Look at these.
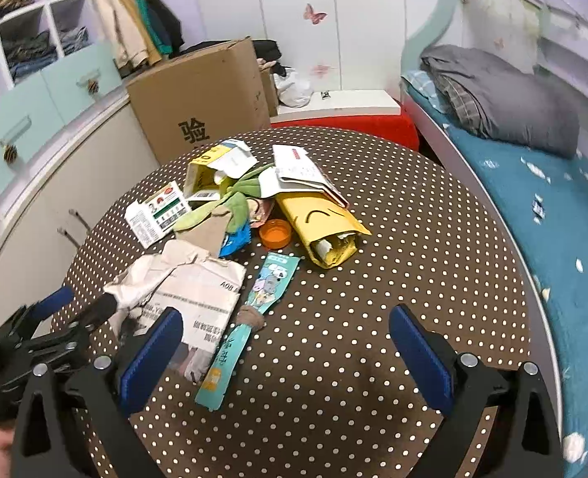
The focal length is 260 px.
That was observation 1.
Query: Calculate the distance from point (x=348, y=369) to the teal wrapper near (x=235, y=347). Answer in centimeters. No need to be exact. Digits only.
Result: 8
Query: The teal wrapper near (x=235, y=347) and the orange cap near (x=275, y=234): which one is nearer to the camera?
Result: teal wrapper
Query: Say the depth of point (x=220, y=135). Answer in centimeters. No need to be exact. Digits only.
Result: 86
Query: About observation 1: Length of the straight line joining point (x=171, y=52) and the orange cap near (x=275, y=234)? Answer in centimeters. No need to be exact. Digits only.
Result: 114
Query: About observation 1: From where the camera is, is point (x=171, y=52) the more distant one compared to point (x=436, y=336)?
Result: yes
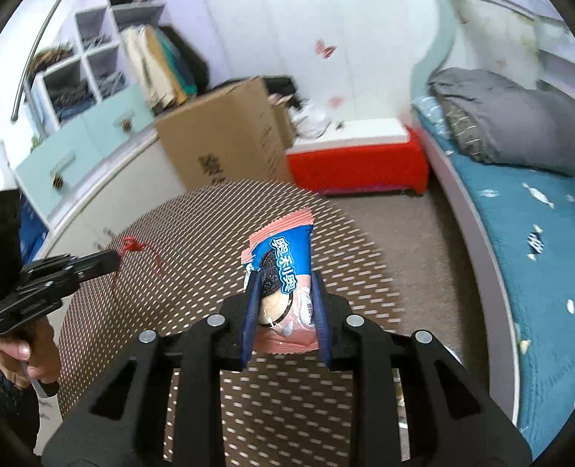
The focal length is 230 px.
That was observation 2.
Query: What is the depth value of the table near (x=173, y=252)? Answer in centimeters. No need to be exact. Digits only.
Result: 31
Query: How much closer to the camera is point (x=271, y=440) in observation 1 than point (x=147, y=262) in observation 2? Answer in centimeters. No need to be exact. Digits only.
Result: 18
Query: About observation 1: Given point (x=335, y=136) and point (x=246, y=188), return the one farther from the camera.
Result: point (x=335, y=136)
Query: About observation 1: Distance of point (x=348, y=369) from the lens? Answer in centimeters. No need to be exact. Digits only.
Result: 17
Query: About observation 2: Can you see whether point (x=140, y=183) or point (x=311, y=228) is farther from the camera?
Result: point (x=140, y=183)
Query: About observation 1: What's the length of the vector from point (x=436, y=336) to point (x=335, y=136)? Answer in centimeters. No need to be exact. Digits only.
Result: 35
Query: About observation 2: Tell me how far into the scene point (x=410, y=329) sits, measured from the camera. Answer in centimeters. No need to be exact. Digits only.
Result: 75
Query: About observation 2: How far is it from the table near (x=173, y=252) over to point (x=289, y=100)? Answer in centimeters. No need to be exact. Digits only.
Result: 114
